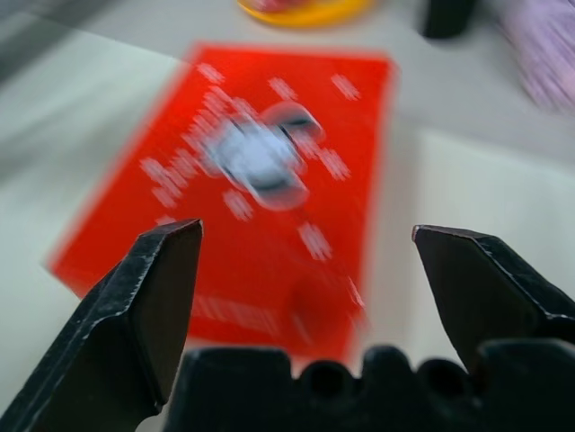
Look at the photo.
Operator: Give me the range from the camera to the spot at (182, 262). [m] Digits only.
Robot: 0.084
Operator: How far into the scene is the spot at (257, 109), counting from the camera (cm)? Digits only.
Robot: 22.9
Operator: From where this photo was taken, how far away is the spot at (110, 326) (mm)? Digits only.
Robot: 57
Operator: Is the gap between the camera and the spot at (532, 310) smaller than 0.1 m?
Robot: yes
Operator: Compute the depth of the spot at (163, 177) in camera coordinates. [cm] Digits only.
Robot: 20.6
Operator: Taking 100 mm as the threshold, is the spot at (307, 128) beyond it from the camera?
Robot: yes
